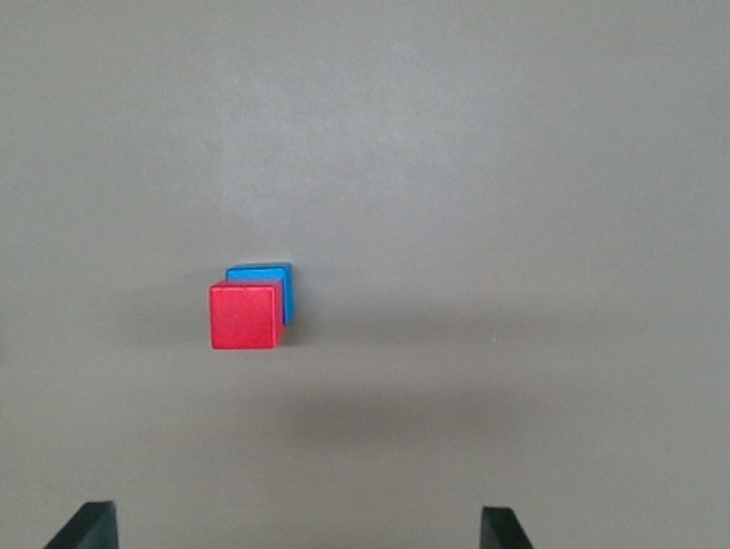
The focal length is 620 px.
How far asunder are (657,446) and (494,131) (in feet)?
1.075

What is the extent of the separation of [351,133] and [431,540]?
1.267 ft

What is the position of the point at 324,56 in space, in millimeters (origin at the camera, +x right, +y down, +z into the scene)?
(-35, -187, 535)

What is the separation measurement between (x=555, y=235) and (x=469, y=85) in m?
0.151

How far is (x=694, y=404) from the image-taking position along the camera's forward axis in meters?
0.573

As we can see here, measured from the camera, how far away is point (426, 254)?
0.554 m

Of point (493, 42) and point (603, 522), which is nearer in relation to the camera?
point (493, 42)

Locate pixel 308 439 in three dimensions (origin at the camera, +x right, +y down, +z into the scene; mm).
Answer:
(-53, 154, 570)

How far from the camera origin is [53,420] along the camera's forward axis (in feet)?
1.851

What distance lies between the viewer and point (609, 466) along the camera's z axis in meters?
0.578

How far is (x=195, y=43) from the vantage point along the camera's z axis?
1.745ft

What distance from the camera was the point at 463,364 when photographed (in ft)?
1.854

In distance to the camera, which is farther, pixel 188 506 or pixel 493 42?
pixel 188 506

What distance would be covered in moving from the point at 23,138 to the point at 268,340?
297 millimetres

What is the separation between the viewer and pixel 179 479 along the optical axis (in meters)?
0.572

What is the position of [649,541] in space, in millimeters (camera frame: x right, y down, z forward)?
(272, 256, 586)

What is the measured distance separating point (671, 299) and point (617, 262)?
2.40 inches

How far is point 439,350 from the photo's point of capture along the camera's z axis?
0.563 m

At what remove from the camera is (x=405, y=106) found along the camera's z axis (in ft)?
1.773

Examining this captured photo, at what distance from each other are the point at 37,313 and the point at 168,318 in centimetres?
12.1

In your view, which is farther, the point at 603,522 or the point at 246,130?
the point at 603,522
